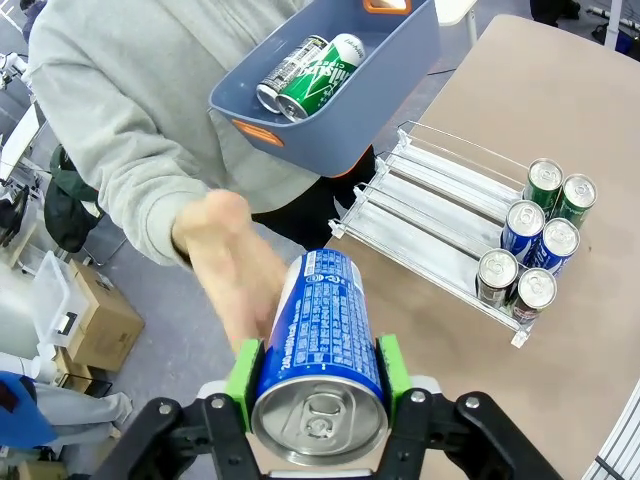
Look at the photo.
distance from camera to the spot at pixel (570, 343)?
0.439 m
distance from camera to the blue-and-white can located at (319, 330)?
0.131 m
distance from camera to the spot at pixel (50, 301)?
1.565 m
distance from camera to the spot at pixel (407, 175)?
0.648 m
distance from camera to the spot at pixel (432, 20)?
0.388 m
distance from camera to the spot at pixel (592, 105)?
0.558 m
